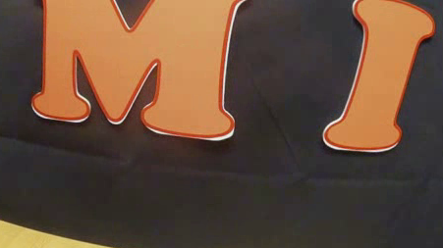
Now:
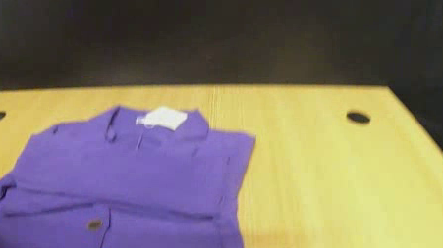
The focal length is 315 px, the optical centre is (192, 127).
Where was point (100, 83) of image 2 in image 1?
[83, 236]
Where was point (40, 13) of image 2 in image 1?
[28, 165]
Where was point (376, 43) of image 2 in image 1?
[361, 230]
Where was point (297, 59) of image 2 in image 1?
[280, 244]
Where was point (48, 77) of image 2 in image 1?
[29, 220]
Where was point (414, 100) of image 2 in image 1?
out of view
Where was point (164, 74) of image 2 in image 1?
[146, 244]
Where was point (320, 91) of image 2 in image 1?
out of view
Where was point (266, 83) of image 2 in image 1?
out of view
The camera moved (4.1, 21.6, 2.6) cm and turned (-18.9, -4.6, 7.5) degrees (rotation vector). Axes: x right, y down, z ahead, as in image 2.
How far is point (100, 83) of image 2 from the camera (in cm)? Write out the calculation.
In image 1: (83, 236)
Lens distortion: too large to triangulate
Depth by eye ≈ 74.8 cm
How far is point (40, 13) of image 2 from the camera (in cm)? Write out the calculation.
In image 1: (28, 165)
Lens distortion: too large to triangulate
Depth by eye ≈ 59.3 cm
